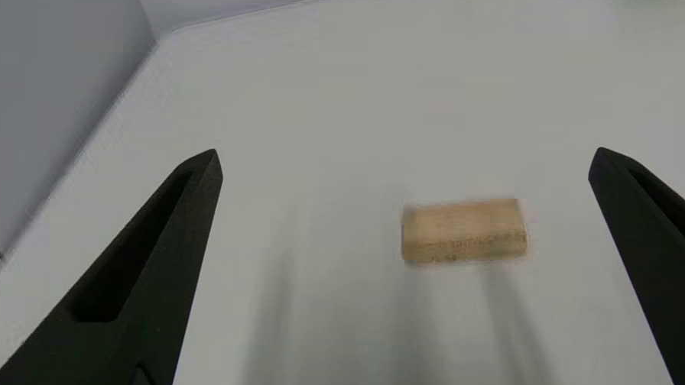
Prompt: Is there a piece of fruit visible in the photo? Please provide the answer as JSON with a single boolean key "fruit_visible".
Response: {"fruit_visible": false}

Prompt: How much distance lies between the flat tan wooden block located at (463, 230) and the spot at pixel (163, 29), point to point?
Response: 21.7 in

Prompt: Work out which of the spot at pixel (50, 341) and the spot at pixel (51, 2) is closer to the camera.
Response: the spot at pixel (50, 341)

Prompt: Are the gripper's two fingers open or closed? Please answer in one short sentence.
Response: The gripper's two fingers are open.

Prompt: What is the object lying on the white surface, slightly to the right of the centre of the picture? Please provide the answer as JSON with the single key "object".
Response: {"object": "wooden block"}

Prompt: Is the gap between the camera and the flat tan wooden block located at (463, 230) smaller than 5 in? Reply YES or NO.
Response: NO

